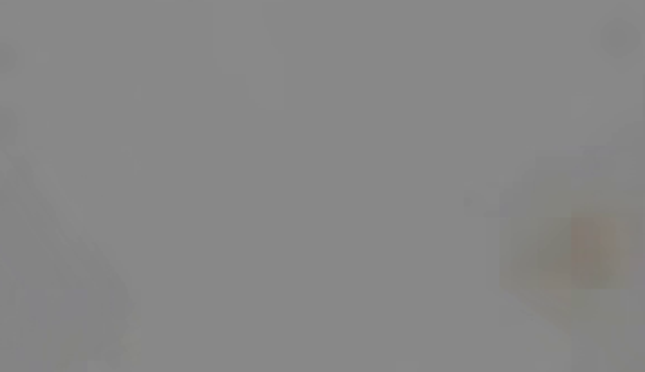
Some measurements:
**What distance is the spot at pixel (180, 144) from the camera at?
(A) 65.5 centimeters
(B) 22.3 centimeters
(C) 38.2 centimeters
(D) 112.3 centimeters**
(A) 65.5 centimeters

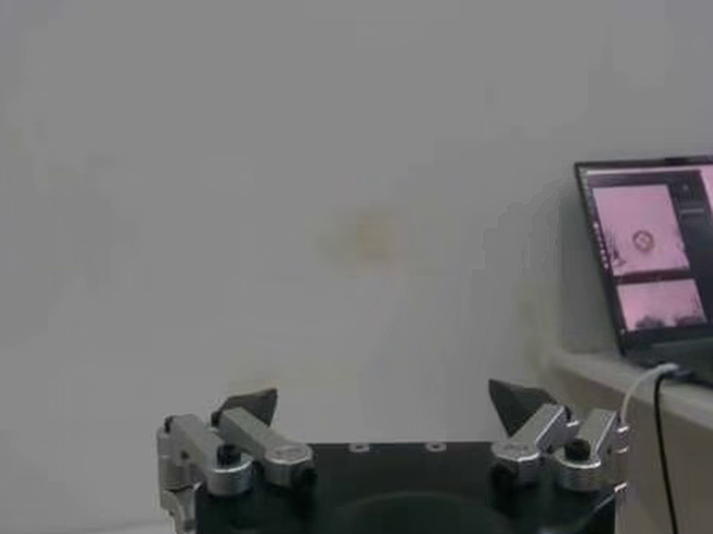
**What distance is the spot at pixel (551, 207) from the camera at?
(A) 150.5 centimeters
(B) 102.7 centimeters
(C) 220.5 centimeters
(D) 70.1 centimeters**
(D) 70.1 centimeters

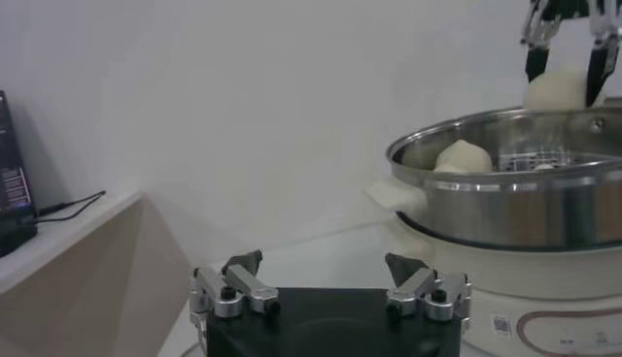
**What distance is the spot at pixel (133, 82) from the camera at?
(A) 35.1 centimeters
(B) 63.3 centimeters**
(B) 63.3 centimeters

